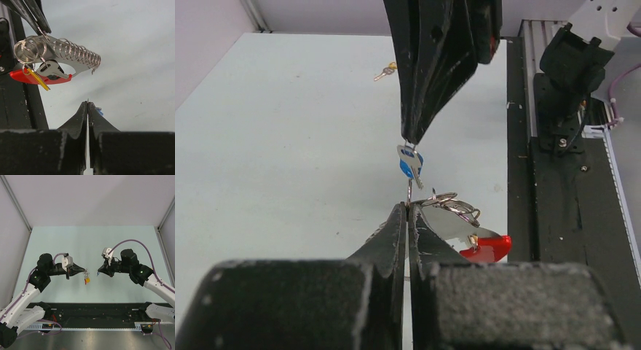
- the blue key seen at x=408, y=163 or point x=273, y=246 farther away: Point x=273, y=246
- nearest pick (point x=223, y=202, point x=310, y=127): Point x=223, y=202
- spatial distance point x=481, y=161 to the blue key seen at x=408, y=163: 27 cm
